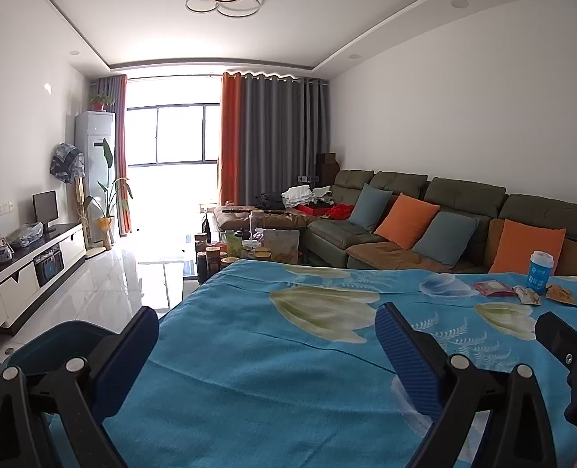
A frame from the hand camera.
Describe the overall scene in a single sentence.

A bright living room has a long dark sofa with orange and grey-blue cushions, tall curtains by a window, and a cloth-covered table in front with black robot parts at the lower edge.

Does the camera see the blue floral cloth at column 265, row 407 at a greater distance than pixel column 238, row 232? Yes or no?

No

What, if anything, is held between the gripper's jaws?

The gripper does not appear to be holding anything.

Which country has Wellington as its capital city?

Wellington is the capital of New Zealand.

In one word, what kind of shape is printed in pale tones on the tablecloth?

Leaves

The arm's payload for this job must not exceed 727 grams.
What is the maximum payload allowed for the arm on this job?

727 grams

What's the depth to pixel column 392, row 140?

2.57m

